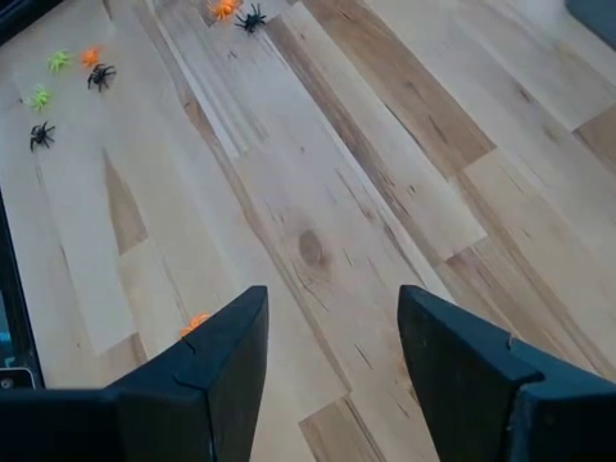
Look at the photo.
Which one's further back, the surface at 608,230 or the surface at 327,177? -> The surface at 327,177 is more distant.
Which one's nearer, the surface at 8,184 or the surface at 519,81? -> The surface at 519,81, I think.
distance camera the surface at 99,276
A rough figure will do. -> About 358 mm.
